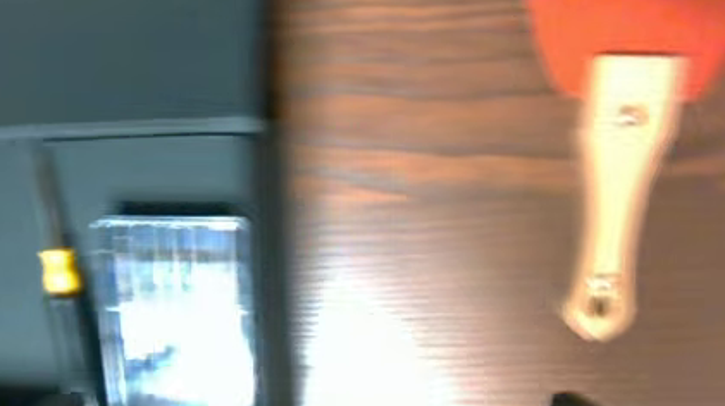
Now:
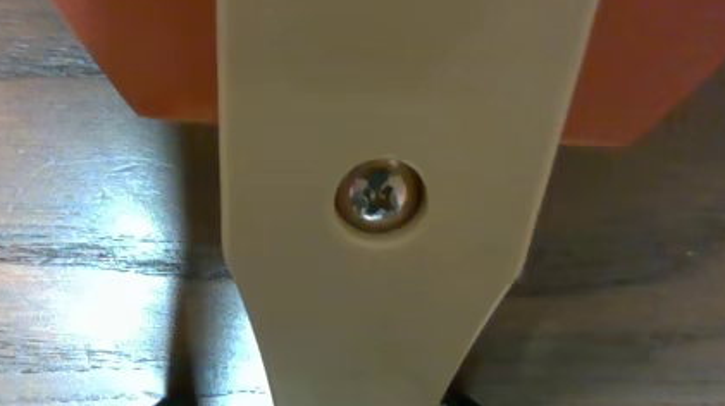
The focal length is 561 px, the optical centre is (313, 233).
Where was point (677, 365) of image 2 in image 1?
[717, 191]
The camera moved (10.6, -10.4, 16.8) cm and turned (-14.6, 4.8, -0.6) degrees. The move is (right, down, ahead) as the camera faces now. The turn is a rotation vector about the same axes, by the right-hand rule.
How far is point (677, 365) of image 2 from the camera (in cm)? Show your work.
Match in image 1: (717, 191)
Lens distortion: small
Without the rotation = (717, 191) rotated by (14.6, -4.8, 0.6) degrees = (669, 52)
Disparity in y = 52 - 365 = -313 px
Pixels from centre = 52 - 233 = -181 px
Depth = (focal length * move down - pixels from centre * move ahead) / disparity = (561 * (-10.4) - (-181) * 16.8) / (-313) = (-5834.4 - (-3040.8)) / (-313) = -2793.6 / (-313) = 8.9 cm
